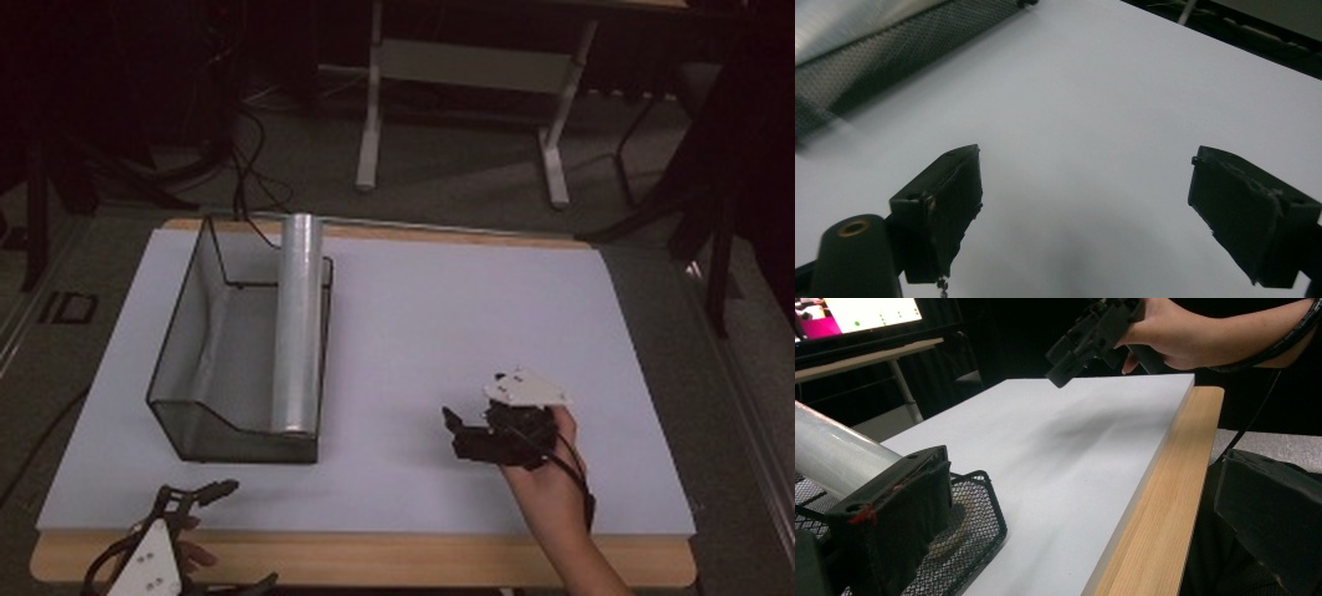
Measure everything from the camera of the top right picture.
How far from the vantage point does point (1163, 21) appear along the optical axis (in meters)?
0.39

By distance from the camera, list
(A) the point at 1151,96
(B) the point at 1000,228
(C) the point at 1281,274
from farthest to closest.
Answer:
(A) the point at 1151,96, (B) the point at 1000,228, (C) the point at 1281,274

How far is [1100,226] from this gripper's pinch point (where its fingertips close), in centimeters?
9.4

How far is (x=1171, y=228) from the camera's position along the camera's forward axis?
7.71 inches

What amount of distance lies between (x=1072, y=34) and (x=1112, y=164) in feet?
0.64

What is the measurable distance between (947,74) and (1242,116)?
0.30m

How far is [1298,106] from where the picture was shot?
30.5 cm

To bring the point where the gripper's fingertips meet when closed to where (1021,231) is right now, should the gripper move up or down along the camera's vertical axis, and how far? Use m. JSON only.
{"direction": "down", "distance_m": 0.049}

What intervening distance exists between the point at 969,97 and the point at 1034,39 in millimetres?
121

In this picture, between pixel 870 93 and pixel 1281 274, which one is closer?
pixel 1281 274

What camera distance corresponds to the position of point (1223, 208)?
0.08 m

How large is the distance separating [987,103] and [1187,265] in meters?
0.20

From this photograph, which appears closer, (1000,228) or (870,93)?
(1000,228)

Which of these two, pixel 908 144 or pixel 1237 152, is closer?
pixel 908 144

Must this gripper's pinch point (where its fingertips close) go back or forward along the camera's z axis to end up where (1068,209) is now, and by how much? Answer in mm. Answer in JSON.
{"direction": "forward", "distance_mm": 83}

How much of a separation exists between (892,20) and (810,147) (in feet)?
0.37

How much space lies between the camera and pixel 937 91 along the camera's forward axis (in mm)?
250

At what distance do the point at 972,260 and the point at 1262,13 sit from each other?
1.88 meters

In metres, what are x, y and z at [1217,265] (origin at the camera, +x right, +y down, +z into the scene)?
(0.109, 0.080, 0.184)

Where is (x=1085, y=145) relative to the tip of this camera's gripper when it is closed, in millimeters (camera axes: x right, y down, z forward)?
(14, -9, 120)

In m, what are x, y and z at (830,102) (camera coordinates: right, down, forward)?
(-0.172, -0.035, 0.203)

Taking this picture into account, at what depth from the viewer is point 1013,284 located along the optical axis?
0.531ft

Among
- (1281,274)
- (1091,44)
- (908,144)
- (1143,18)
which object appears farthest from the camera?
(1143,18)

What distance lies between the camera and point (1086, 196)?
0.20 m

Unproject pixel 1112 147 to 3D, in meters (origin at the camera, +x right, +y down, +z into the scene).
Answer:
(0.047, -0.001, 0.235)

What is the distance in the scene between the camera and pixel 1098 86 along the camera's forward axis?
283 mm

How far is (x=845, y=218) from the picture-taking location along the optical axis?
173mm
